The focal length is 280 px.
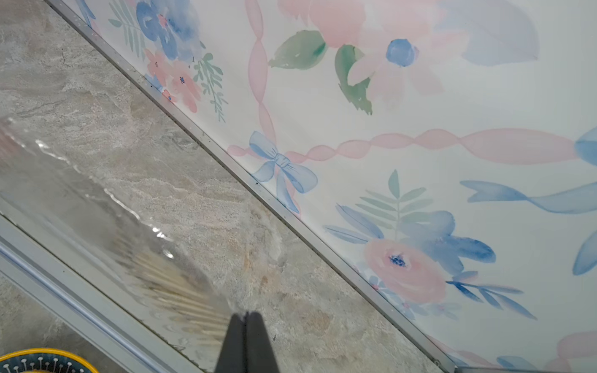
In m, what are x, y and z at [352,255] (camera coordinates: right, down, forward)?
(0.101, 0.126, 0.597)

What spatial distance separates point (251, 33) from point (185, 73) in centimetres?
17.9

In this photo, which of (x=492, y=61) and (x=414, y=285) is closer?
(x=492, y=61)

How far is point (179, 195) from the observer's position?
1.574ft

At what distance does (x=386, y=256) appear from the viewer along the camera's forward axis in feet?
1.82

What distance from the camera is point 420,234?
0.49 meters

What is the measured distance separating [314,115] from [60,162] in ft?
1.35

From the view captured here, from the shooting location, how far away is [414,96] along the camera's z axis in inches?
14.03

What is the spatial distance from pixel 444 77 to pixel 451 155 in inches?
3.78

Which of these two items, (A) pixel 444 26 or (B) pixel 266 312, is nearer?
(A) pixel 444 26

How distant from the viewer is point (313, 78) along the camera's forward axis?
395mm

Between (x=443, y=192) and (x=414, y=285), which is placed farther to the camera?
(x=414, y=285)

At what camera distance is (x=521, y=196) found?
37.9 cm

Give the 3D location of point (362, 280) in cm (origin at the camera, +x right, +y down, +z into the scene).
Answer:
(12.2, 17.4, 61.4)

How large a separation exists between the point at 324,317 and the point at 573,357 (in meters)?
0.35

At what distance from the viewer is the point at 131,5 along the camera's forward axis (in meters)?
0.45

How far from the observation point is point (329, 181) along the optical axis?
19.91 inches
